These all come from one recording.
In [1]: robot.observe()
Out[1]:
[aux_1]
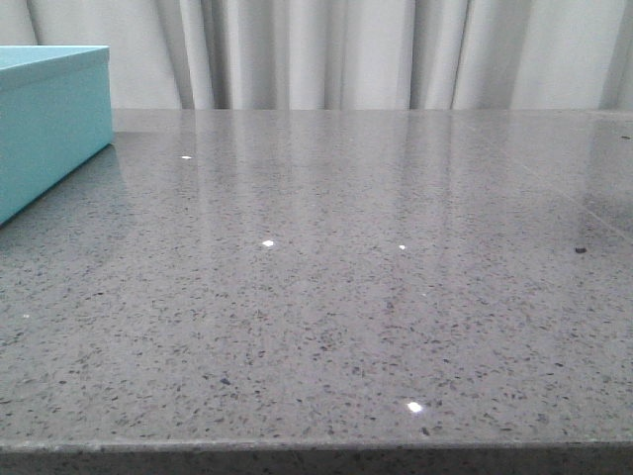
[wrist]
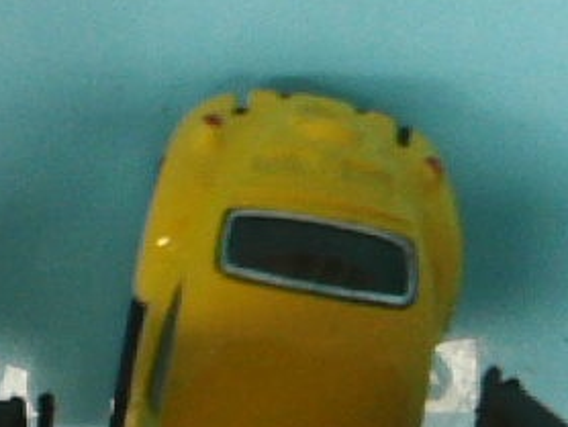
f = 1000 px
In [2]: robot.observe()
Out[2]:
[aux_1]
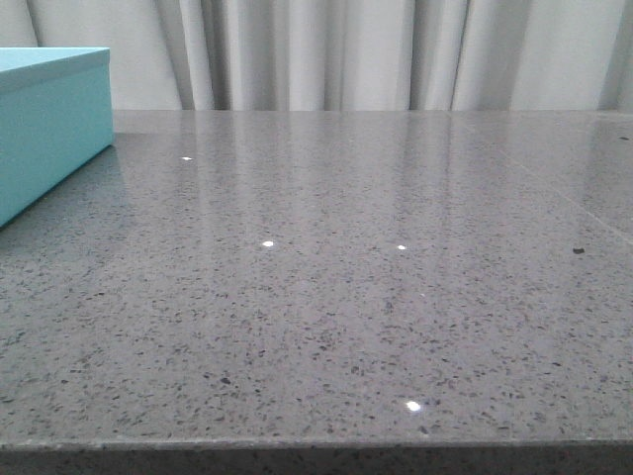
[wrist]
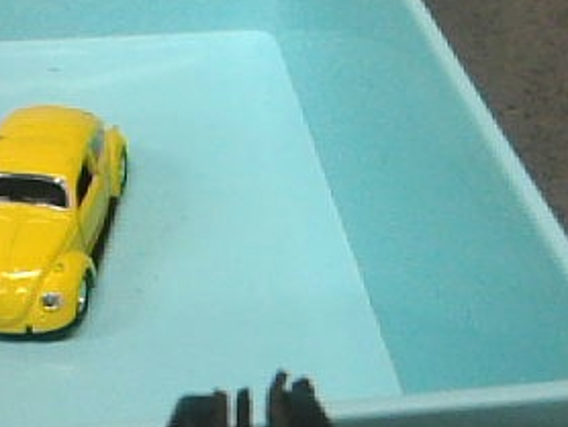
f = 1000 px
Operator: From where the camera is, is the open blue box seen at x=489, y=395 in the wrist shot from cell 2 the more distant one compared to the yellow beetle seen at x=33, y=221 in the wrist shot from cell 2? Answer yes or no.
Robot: no
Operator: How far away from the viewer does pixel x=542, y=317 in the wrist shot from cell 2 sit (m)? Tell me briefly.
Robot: 0.220m from the camera.
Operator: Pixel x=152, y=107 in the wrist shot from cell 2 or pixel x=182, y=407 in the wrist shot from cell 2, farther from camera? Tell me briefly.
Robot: Farther: pixel x=152, y=107 in the wrist shot from cell 2
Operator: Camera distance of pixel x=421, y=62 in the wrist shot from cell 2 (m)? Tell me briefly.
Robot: Approximately 0.286m.
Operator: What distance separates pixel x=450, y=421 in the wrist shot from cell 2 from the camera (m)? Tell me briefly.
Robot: Somewhere near 0.184m.
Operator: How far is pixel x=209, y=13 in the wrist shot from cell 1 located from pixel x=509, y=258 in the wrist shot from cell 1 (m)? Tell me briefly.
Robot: Around 0.065m, point to point.
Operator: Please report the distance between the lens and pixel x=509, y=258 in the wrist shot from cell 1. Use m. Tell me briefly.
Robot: 0.171m from the camera.
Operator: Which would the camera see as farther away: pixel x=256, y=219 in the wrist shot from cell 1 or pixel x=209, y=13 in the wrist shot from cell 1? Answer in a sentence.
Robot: I'd go with pixel x=209, y=13 in the wrist shot from cell 1.
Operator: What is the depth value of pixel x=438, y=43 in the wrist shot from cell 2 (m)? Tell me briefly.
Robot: 0.279m from the camera.
